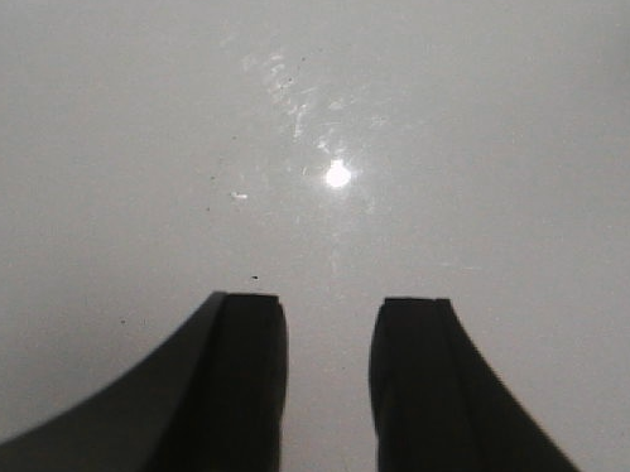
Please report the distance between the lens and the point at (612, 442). Its depth is about 0.273 m.
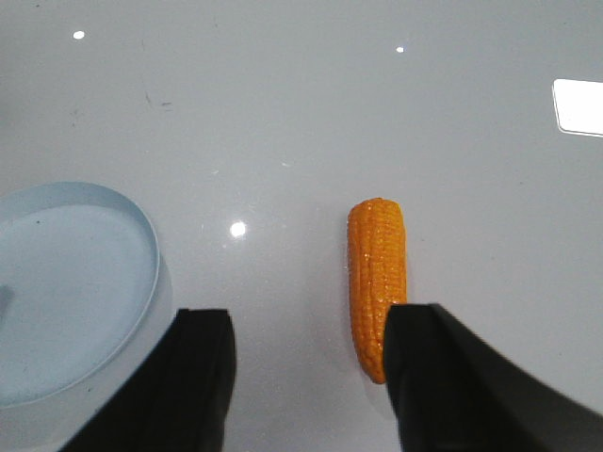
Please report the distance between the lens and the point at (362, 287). Its depth is about 0.322 m.
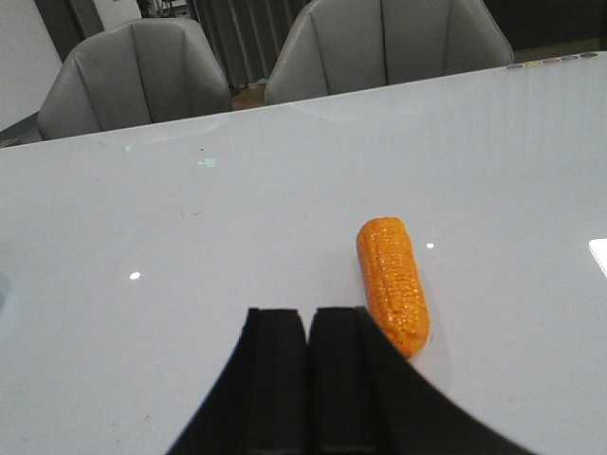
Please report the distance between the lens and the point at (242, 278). Its depth is about 0.428 m.
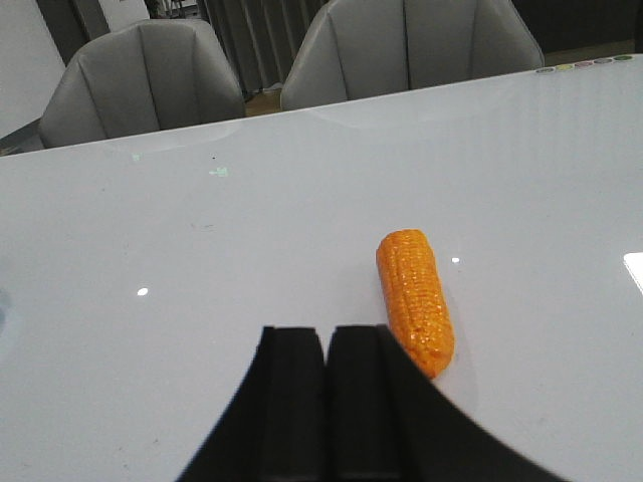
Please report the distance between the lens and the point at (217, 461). Its depth is about 0.075 m.
